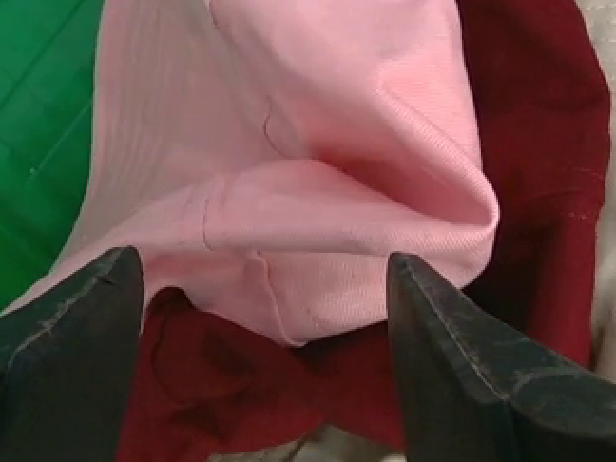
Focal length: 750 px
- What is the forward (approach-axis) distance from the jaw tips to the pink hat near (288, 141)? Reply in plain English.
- Close to 5.6 centimetres.
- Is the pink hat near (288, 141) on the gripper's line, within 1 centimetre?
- no
